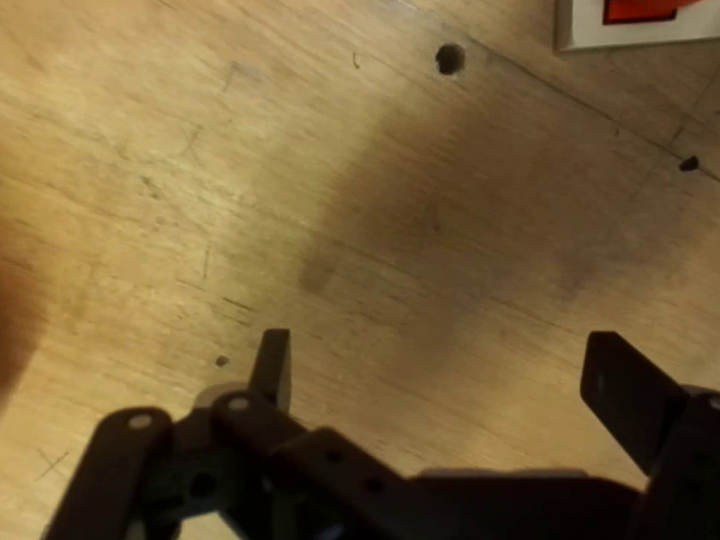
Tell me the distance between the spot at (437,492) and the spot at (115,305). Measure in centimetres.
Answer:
About 15.0cm.
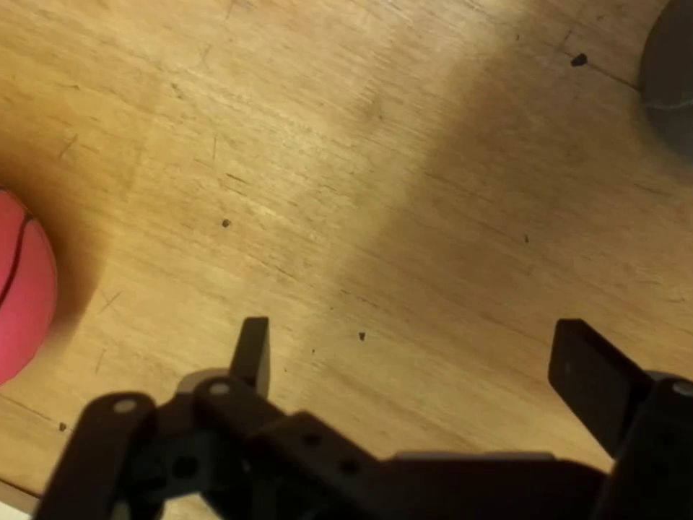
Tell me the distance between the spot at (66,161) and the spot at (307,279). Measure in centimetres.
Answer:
About 14.1cm.
